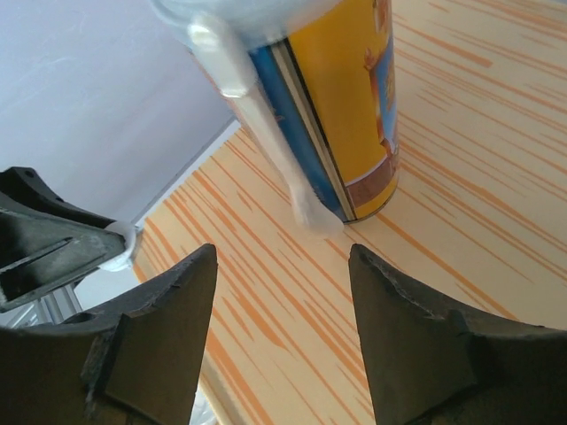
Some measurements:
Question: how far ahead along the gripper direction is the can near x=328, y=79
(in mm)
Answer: About 14 mm.

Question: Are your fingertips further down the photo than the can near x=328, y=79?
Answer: Yes.

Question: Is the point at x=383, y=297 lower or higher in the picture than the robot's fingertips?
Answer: Lower.

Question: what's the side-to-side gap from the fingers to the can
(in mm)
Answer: Right by 14 mm.

